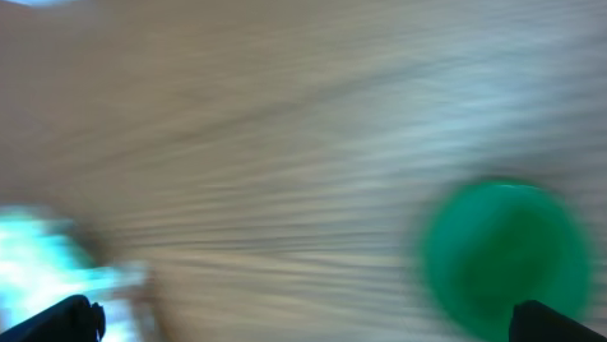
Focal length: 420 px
- what is distance of the green cap at (x=505, y=257) to the camera
- 8.6 inches
- what is distance of the surface at (x=399, y=28) to the camera
- 9.4 inches
- what is distance of the surface at (x=430, y=174) to the camera
- 9.3 inches
- what is distance of the surface at (x=582, y=129) to the camera
- 8.1 inches
- what is distance of the surface at (x=146, y=100) to the camera
- 12.3 inches
- what is distance of the surface at (x=381, y=17) to the camera
- 9.6 inches
- Give me the depth of the surface at (x=599, y=289).
- 8.1 inches
